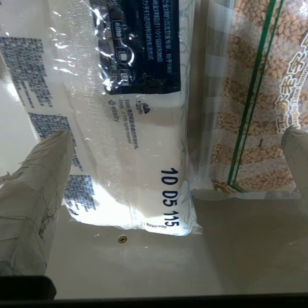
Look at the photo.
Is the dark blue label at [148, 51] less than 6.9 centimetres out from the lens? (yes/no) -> no
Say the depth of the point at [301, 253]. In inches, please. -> about 7.8 inches
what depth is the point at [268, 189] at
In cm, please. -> about 18.9 centimetres
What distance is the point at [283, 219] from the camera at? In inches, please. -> about 8.6 inches
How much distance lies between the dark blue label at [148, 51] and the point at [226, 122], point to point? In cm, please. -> about 7.3 centimetres
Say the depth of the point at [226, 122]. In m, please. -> about 0.169 metres
